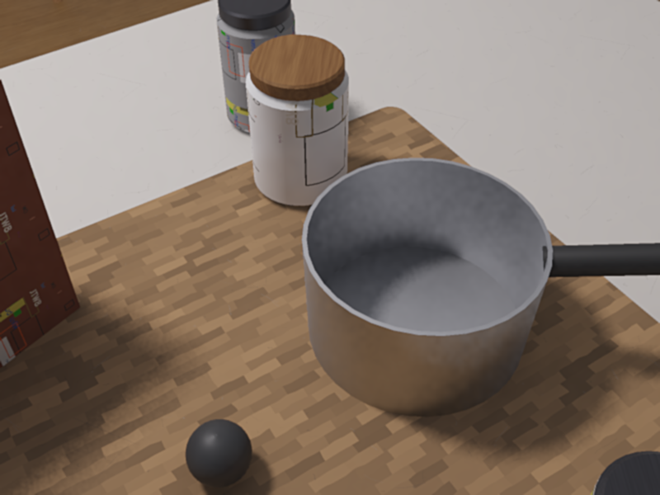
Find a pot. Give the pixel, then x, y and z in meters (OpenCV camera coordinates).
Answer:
(434,279), at (0.084, 0.026, 0.642)

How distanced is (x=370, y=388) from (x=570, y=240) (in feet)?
0.796

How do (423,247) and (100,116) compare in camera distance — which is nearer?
(423,247)

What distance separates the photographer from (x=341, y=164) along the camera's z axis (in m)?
0.694

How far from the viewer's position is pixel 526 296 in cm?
59.2

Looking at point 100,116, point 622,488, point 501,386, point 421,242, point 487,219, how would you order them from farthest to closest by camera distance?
point 100,116
point 421,242
point 487,219
point 501,386
point 622,488

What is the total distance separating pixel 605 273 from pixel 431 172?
0.496 ft

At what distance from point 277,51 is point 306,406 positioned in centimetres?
28.6

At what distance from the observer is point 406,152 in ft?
2.494

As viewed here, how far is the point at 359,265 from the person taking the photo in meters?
0.652

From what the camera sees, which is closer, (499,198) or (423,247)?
(499,198)

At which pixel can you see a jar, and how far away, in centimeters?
(298, 117), 63.1 centimeters

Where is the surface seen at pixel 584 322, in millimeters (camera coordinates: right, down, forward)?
(196, 58, 616)

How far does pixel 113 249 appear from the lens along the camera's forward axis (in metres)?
0.670

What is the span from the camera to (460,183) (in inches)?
24.00

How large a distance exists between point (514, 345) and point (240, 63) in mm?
359

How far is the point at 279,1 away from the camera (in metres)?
0.703

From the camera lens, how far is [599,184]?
72.9cm

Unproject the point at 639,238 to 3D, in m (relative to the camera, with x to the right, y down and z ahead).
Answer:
(0.264, -0.007, 0.680)
